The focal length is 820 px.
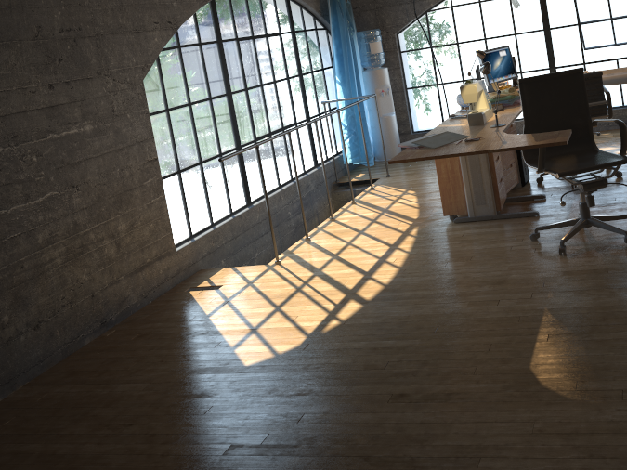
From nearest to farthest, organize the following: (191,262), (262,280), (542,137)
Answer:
(542,137) < (262,280) < (191,262)

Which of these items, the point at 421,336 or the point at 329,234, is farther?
the point at 329,234

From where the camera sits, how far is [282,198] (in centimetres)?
726

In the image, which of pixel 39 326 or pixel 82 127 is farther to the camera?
pixel 82 127

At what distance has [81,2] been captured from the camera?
485 centimetres

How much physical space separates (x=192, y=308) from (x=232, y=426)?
67.7 inches

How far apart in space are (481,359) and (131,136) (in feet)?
9.10

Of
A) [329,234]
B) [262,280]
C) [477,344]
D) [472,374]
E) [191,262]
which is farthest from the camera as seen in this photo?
[329,234]

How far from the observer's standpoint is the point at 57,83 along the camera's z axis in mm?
4637

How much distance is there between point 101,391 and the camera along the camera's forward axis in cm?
407

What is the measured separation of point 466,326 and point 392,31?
5.79 metres

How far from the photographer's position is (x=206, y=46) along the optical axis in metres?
34.6

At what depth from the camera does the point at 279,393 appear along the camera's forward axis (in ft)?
12.0

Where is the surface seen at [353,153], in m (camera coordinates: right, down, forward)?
(0.41, -0.84, 8.51)

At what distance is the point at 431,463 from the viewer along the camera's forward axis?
2.86 m

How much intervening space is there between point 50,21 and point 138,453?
251 cm

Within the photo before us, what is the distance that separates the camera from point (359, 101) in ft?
24.5

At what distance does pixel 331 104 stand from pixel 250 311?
76.4 feet

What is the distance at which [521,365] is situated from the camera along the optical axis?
3.44m

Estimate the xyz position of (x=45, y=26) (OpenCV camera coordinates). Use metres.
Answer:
(-1.50, -1.16, 4.56)

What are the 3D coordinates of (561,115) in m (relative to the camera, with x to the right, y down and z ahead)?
(1.54, -0.73, 4.98)

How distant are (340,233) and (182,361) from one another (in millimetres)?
2238

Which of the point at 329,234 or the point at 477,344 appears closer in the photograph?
the point at 477,344
